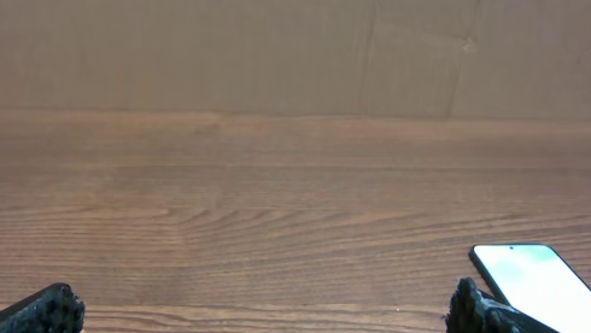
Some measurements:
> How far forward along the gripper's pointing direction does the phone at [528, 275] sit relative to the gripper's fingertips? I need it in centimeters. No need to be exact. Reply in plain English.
Approximately 18 cm.
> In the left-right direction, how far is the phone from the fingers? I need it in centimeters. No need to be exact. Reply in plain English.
22 cm right to line up with the phone.
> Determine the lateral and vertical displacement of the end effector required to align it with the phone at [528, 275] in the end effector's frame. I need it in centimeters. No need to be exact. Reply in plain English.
It's 22 cm right and 16 cm down in the gripper's frame.
